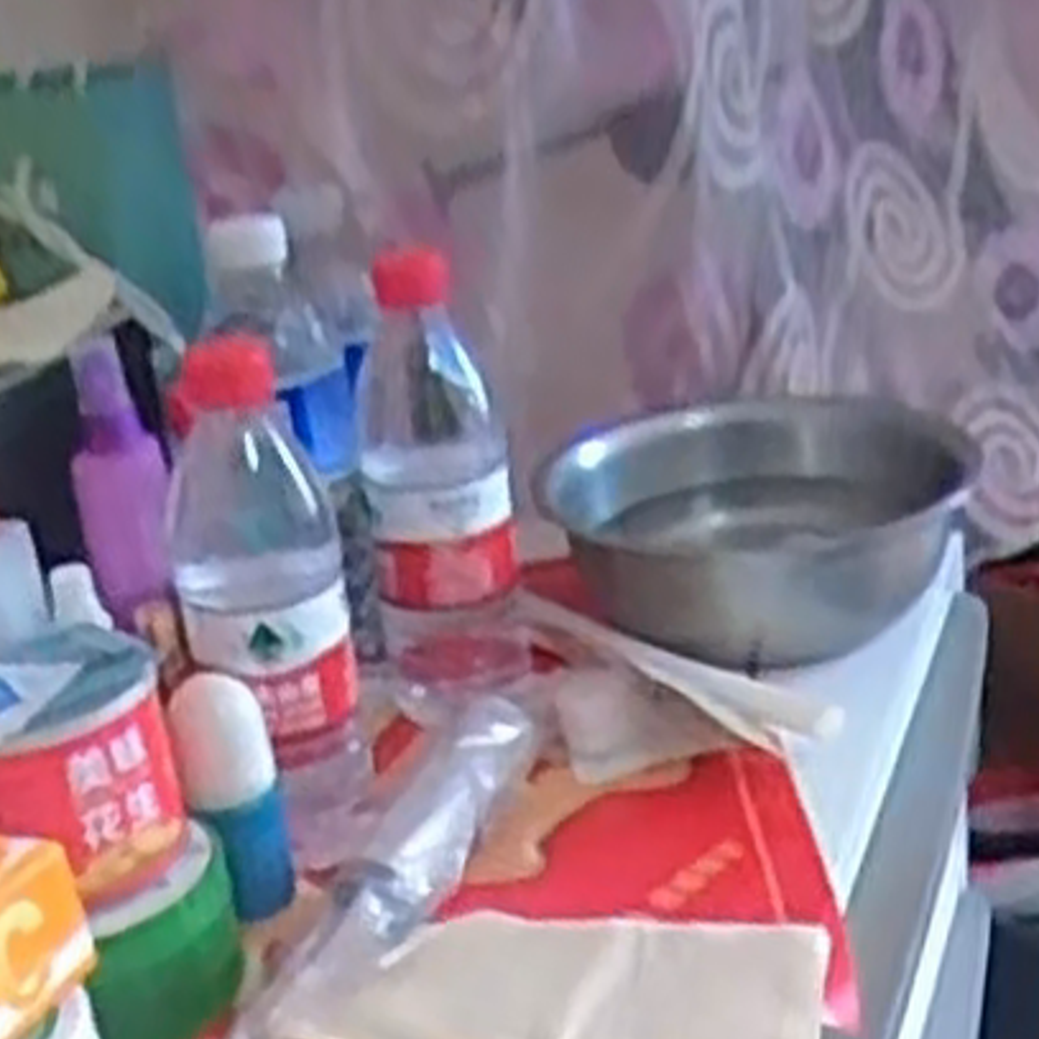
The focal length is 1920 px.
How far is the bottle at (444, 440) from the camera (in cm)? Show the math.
Opposite edges: (410, 246), (458, 685)
Physical size: about 19.0 cm
Size in the image = sqrt((458 - 410)^2 + (685 - 246)^2) = 442 px
Distance = focal length * physical size / size in the image = 1920 * 19.0 / 442 = 82.5 cm
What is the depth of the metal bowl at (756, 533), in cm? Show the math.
Opposite edges: (535, 502), (980, 463)
Physical size: about 21.2 cm
Size in the image = sqrt((980 - 535)^2 + (502 - 463)^2) = 447 px
Distance = focal length * physical size / size in the image = 1920 * 21.2 / 447 = 91.1 cm
